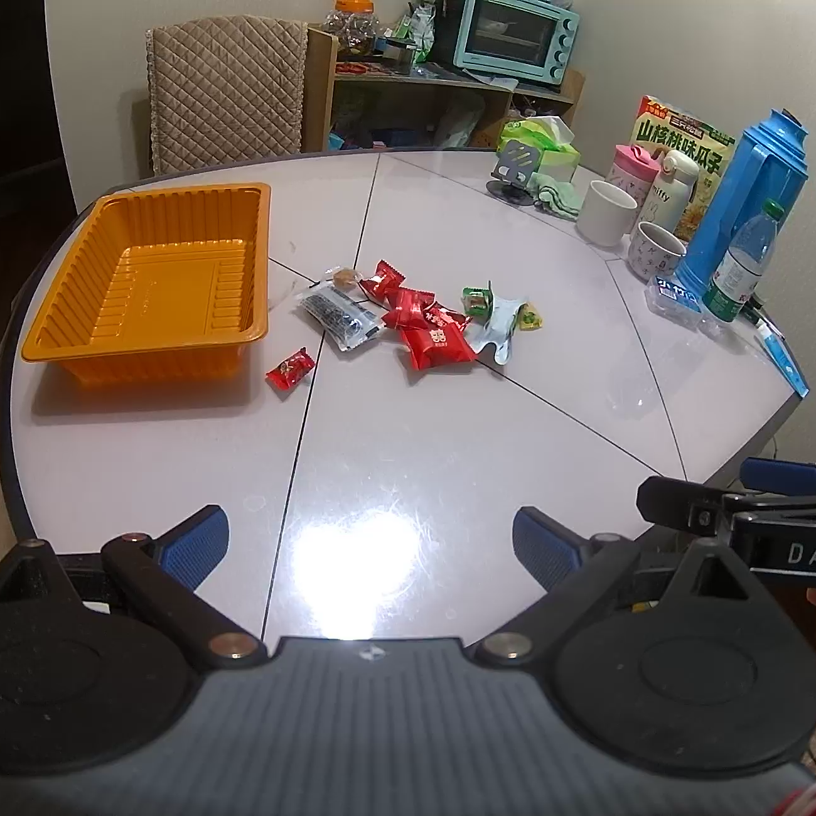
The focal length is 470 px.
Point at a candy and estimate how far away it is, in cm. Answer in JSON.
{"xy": [300, 364], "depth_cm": 40.5}
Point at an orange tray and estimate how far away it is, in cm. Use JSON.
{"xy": [157, 290], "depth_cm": 46.8}
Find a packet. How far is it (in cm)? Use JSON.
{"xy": [346, 321], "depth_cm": 44.0}
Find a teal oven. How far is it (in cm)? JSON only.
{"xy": [513, 37], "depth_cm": 112.7}
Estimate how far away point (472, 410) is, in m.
0.422
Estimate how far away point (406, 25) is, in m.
1.164
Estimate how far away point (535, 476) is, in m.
0.385
